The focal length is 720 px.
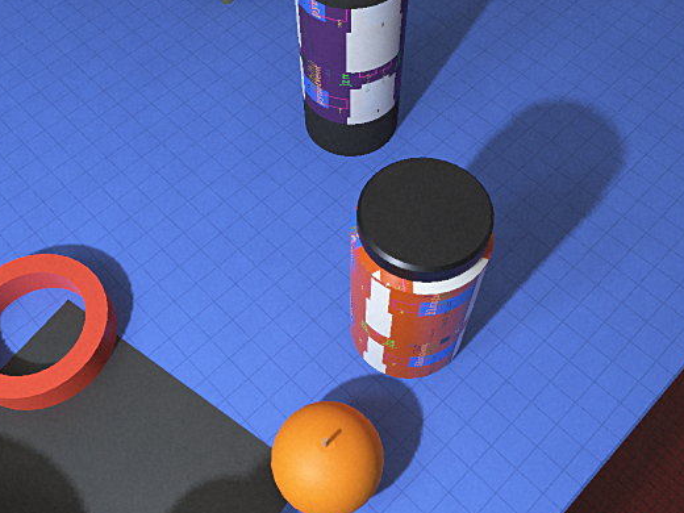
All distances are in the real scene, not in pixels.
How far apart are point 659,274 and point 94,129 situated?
452 millimetres

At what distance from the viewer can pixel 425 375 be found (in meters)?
0.477

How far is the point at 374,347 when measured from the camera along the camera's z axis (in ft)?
1.487

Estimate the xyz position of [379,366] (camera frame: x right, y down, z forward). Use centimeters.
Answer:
(2.4, 7.1, 47.3)

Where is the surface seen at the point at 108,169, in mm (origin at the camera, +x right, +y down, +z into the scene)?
(-187, -70, 571)

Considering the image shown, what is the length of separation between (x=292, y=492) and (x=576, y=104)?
39.0cm

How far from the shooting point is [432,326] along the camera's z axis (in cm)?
40.6

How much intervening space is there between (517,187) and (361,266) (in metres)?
0.224

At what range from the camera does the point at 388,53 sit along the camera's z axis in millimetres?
489

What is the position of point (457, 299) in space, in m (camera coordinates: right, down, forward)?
(0.061, 0.022, 0.384)

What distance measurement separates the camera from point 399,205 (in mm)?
371

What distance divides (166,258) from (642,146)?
1.247 ft

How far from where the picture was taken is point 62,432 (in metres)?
0.467

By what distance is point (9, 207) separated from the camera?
0.554 metres

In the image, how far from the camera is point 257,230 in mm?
541

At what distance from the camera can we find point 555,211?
21.56 inches
